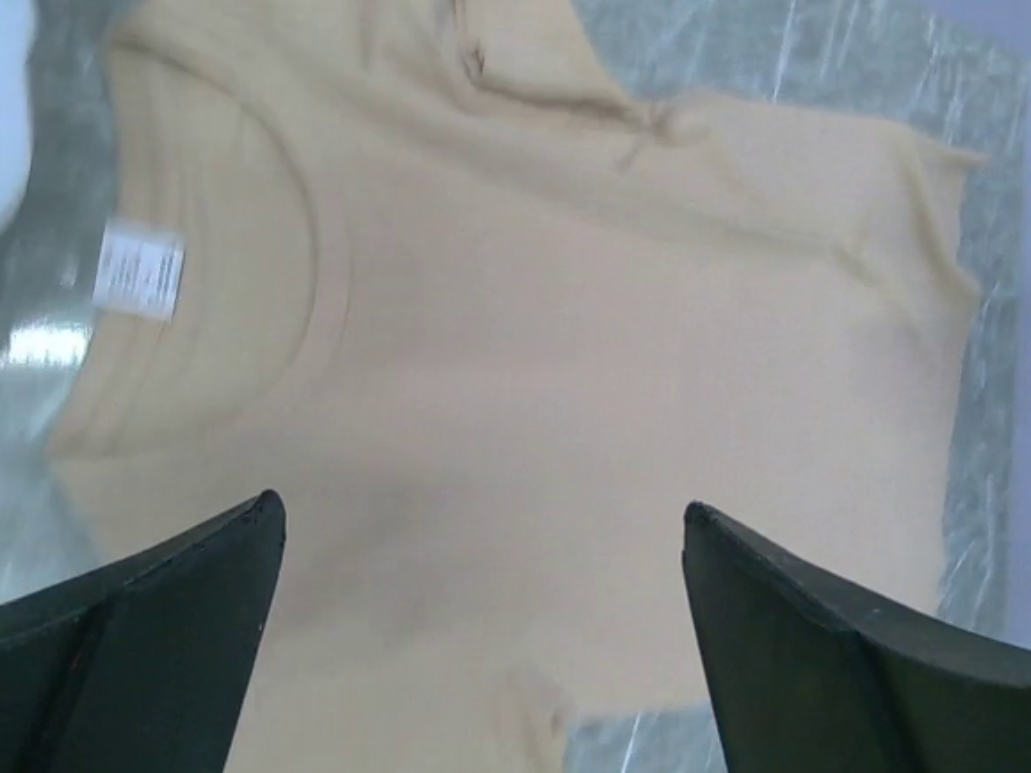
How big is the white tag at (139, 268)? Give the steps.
True size ≈ 3.6 cm
Opposite edges: (130, 312), (148, 230)
Apparent size = sqrt((148 - 130)^2 + (312 - 230)^2) = 84 px
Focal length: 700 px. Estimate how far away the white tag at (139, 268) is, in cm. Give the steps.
Depth = focal length * true size / apparent size = 700 * 3.6 / 84 = 30.0 cm
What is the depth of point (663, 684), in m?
0.459
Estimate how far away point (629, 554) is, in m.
0.437
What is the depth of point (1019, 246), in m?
0.665
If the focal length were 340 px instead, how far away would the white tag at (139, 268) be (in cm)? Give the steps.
Depth = focal length * true size / apparent size = 340 * 3.6 / 84 = 14.6 cm
